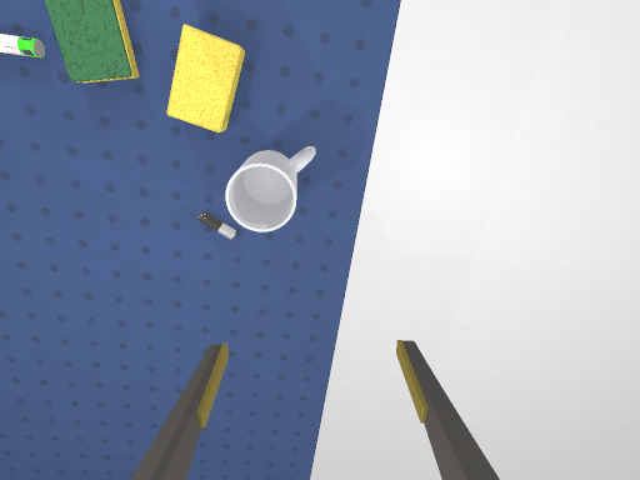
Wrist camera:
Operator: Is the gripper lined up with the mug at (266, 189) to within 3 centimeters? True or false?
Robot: False.
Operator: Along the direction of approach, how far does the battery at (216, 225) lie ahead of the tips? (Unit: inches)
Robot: 11.5
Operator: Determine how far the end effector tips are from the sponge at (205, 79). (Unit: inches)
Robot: 12.6
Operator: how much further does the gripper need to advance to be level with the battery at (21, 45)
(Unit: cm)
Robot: 27.9
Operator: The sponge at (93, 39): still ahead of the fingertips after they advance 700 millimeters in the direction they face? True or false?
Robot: False.
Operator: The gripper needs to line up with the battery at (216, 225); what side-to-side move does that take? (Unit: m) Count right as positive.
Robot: -0.124
